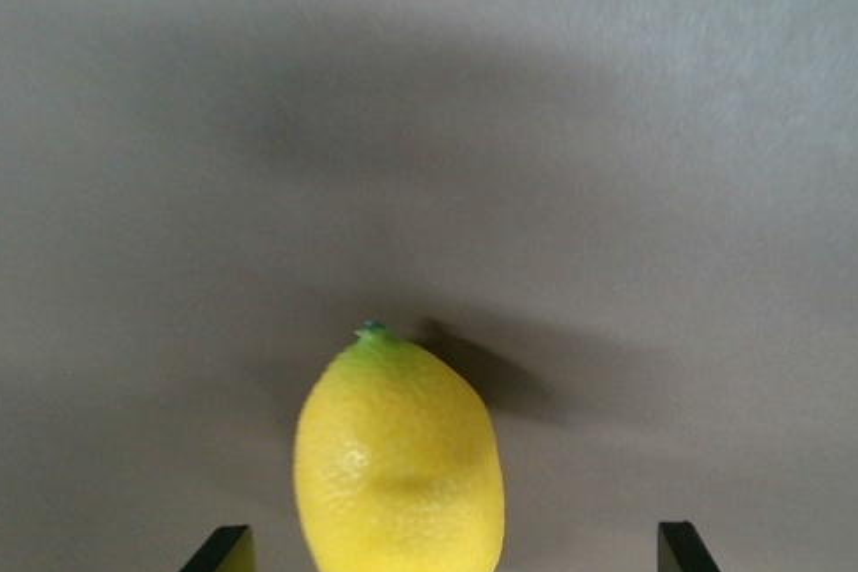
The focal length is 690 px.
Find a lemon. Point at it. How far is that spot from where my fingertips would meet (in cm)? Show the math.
Where the fingertips would meet: at (458, 534), depth ≈ 16.4 cm
Lemon: at (398, 480), depth ≈ 17.7 cm
Forward = object depth − fingertip depth = 17.7 − 16.4 = 1.3 cm
Right of the fingertips ≈ -1.6 cm
Down from the fingertips ≈ -0.9 cm
Distance = √(forward² + right² + down²) = √(1.3² + (-1.6)² + (-0.9)²) = 2.2 cm
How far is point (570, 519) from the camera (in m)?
0.240
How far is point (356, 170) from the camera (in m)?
0.207
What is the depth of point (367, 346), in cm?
19.5
